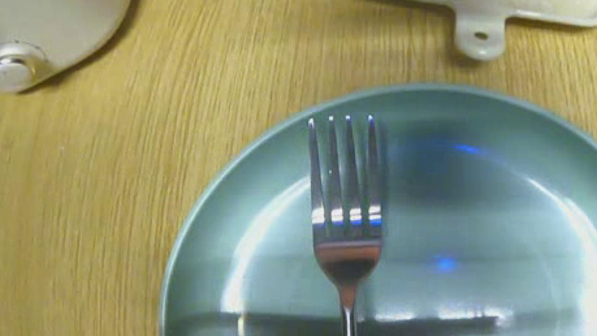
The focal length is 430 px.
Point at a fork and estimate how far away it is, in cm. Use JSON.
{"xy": [346, 188], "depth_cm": 16.5}
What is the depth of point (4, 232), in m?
0.212
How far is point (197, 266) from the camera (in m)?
0.162
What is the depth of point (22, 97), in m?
0.233
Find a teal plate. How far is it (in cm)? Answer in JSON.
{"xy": [519, 292], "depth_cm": 16.5}
